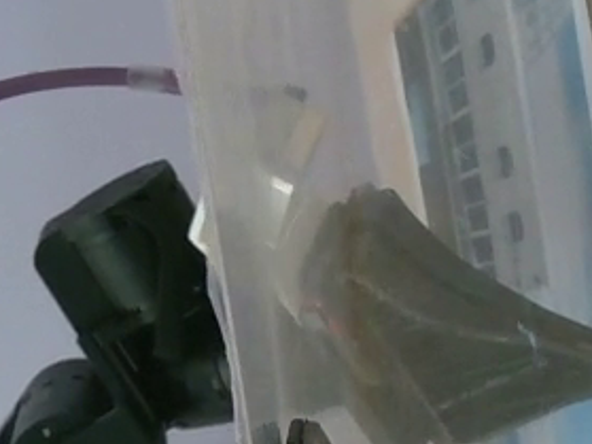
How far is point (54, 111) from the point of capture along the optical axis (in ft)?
2.767

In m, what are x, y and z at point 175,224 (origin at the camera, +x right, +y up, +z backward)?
(-0.050, -0.001, -0.386)

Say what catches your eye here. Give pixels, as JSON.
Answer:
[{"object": "glossy clear sheet", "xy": [346, 71]}]

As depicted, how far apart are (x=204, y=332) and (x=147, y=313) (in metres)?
0.026

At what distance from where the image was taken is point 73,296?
0.387m

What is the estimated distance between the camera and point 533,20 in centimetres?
43.5

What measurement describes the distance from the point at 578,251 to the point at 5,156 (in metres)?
0.573

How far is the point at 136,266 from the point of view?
383 millimetres

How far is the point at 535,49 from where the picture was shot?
439mm

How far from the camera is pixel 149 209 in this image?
1.253 feet

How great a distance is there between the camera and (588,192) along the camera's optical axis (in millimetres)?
401

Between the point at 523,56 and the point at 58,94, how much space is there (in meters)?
0.509

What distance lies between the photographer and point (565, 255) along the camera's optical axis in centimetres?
43.5

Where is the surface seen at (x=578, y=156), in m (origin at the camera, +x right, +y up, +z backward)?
(0.125, 0.029, -0.409)
